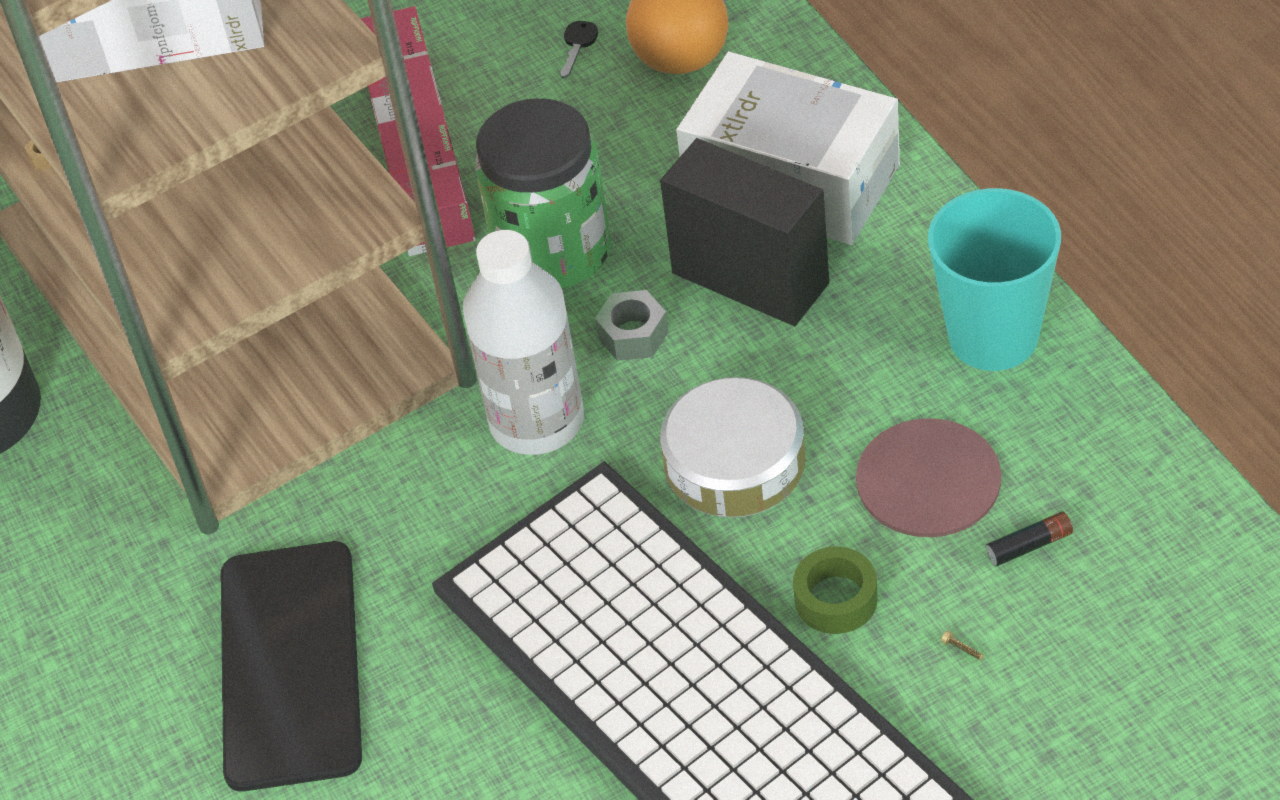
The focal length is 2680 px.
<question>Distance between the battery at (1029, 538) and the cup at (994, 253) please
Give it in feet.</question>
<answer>My estimate is 0.6 ft.</answer>
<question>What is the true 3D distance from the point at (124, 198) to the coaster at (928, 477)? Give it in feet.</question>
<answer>1.6 ft or so.</answer>
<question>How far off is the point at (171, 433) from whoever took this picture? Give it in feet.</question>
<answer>Roughly 5.0 ft from the viewpoint.</answer>
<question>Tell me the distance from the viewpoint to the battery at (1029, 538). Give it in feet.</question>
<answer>5.0 ft.</answer>
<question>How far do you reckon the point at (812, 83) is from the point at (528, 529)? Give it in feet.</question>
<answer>My estimate is 1.2 ft.</answer>
